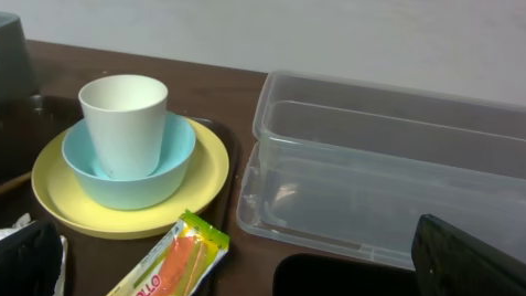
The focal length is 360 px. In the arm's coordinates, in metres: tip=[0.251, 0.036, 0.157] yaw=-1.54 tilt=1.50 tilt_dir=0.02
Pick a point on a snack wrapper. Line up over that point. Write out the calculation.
Snack wrapper: at (162, 281)
Going straight down, the gripper lands: below the picture
Gap right in the picture ~ -0.038 m
Gap up in the picture ~ 0.095 m
Picture right, in the arm's axes = (cos(yaw), sin(yaw)) = (cos(-1.54), sin(-1.54)) = (0.031, -1.000)
Picture up, in the arm's axes = (-sin(yaw), cos(yaw)) = (1.000, 0.031)
Move = gap right * picture right + gap up * picture up = -0.038 * (0.031, -1.000) + 0.095 * (1.000, 0.031) = (0.094, 0.041) m
Goal = tip + move = (0.251, 0.036) + (0.094, 0.041) = (0.345, 0.077) m
Length of the move = sqrt(0.094**2 + 0.041**2) = 0.103 m
Lined up already (within 0.02 m)? 0.103 >= 0.02, so no
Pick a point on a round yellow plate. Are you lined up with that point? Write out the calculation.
Round yellow plate: at (102, 222)
Going straight down, the gripper lands: below the picture
Gap right in the picture ~ -0.099 m
Gap up in the picture ~ 0.154 m
Picture right, in the arm's axes = (cos(yaw), sin(yaw)) = (cos(-1.54), sin(-1.54)) = (0.031, -1.000)
Picture up, in the arm's axes = (-sin(yaw), cos(yaw)) = (1.000, 0.031)
Move = gap right * picture right + gap up * picture up = -0.099 * (0.031, -1.000) + 0.154 * (1.000, 0.031) = (0.151, 0.104) m
Goal = tip + move = (0.251, 0.036) + (0.151, 0.104) = (0.402, 0.140) m
Length of the move = sqrt(0.151**2 + 0.104**2) = 0.183 m
Lined up (within 0.02 m)? 0.183 >= 0.02, so no
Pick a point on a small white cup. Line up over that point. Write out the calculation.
Small white cup: at (124, 98)
Going straight down, the gripper lands: below the picture
Gap right in the picture ~ -0.098 m
Gap up in the picture ~ 0.243 m
Picture right, in the arm's axes = (cos(yaw), sin(yaw)) = (cos(-1.54), sin(-1.54)) = (0.031, -1.000)
Picture up, in the arm's axes = (-sin(yaw), cos(yaw)) = (1.000, 0.031)
Move = gap right * picture right + gap up * picture up = -0.098 * (0.031, -1.000) + 0.243 * (1.000, 0.031) = (0.240, 0.106) m
Goal = tip + move = (0.251, 0.036) + (0.240, 0.106) = (0.491, 0.142) m
Length of the move = sqrt(0.240**2 + 0.106**2) = 0.262 m
Lined up already (within 0.02 m)? 0.262 >= 0.02, so no
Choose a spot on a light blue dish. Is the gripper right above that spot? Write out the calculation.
Light blue dish: at (118, 194)
Going straight down, the gripper lands: below the picture
Gap right in the picture ~ -0.087 m
Gap up in the picture ~ 0.165 m
Picture right, in the arm's axes = (cos(yaw), sin(yaw)) = (cos(-1.54), sin(-1.54)) = (0.031, -1.000)
Picture up, in the arm's axes = (-sin(yaw), cos(yaw)) = (1.000, 0.031)
Move = gap right * picture right + gap up * picture up = -0.087 * (0.031, -1.000) + 0.165 * (1.000, 0.031) = (0.162, 0.092) m
Goal = tip + move = (0.251, 0.036) + (0.162, 0.092) = (0.413, 0.128) m
Length of the move = sqrt(0.162**2 + 0.092**2) = 0.186 m
Lined up (within 0.02 m)? 0.186 >= 0.02, so no
